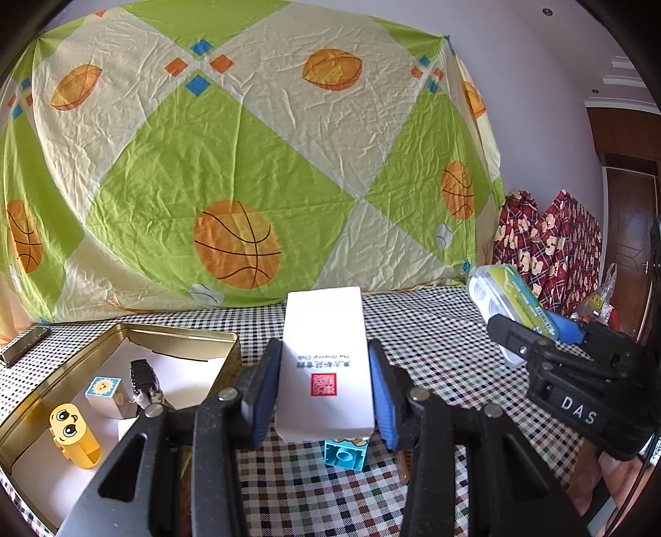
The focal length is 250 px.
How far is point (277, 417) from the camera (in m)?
0.093
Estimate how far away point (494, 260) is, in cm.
69.9
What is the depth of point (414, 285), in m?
0.586
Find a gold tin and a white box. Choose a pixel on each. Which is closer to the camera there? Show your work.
Gold tin: pixel (207, 349), depth ≈ 28.2 cm
White box: pixel (324, 388), depth ≈ 9.8 cm
Depths: 9.8 < 28.2
Answer: white box
